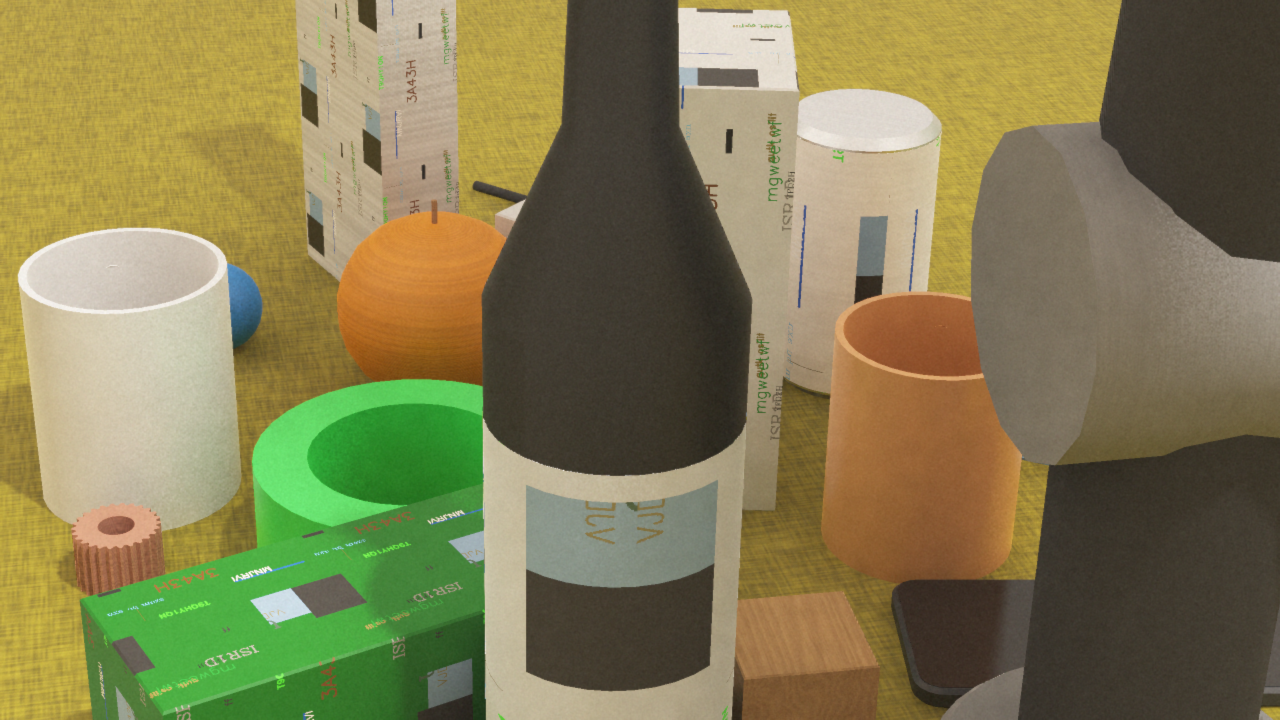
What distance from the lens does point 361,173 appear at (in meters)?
1.01

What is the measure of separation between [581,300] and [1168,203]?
0.505 ft

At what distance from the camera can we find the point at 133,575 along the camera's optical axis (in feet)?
2.67

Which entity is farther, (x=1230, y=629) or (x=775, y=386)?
(x=775, y=386)

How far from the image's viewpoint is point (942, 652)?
786 millimetres

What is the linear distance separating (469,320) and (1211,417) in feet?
1.32

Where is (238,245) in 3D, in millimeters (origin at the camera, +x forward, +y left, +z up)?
(1099, 198, 56)

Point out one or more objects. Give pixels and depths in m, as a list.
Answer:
- cube (802, 660): 0.716 m
- can (855, 216): 0.924 m

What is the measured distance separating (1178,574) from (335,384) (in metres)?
0.46

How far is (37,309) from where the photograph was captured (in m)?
0.83

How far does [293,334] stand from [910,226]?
28.6cm

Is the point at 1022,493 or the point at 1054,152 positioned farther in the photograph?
the point at 1022,493

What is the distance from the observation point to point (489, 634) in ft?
2.17

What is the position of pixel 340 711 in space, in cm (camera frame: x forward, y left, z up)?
(68.5, 9.2, -10.8)

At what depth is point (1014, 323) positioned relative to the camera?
61.6 cm

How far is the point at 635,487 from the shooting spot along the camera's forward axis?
0.61 m

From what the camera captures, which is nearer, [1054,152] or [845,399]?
[1054,152]

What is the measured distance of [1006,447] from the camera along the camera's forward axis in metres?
0.82
